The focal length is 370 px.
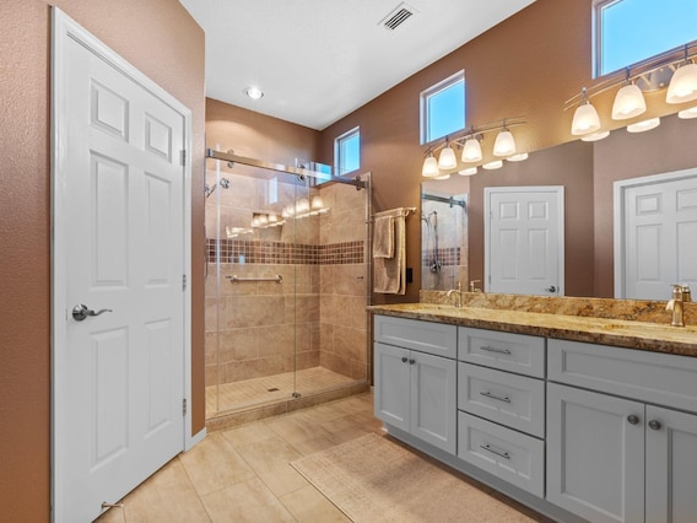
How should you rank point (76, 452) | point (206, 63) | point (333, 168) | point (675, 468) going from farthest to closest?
point (333, 168), point (206, 63), point (76, 452), point (675, 468)

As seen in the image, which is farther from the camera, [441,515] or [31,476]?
[441,515]

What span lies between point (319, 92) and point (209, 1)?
1.32 m

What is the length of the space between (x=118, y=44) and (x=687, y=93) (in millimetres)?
2706

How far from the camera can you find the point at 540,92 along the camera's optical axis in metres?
2.29

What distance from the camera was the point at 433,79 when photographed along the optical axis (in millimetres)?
2985

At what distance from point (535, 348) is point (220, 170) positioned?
2755mm

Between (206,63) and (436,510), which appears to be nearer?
(436,510)

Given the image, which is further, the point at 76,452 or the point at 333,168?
the point at 333,168

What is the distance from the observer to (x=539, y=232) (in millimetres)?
2232

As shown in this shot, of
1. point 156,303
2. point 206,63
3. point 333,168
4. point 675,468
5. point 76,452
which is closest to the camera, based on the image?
point 675,468

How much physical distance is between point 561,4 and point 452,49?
2.61ft

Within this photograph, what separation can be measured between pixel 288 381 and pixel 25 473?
2309 mm

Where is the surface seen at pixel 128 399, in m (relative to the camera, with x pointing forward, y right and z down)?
(1.86, -1.11, 0.70)

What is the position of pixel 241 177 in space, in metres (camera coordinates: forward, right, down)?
(3.55, -1.04, -0.81)

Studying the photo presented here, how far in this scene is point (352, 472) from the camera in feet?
6.70

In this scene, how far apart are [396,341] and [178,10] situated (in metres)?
2.48

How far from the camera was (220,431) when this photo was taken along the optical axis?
259 centimetres

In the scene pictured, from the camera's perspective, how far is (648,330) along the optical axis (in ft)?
4.82

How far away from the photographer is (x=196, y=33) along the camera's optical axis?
8.13 ft

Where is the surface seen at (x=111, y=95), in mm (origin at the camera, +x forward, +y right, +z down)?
(1759, -1132, -794)

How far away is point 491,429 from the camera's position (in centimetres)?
179

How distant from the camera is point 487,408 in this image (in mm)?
1813
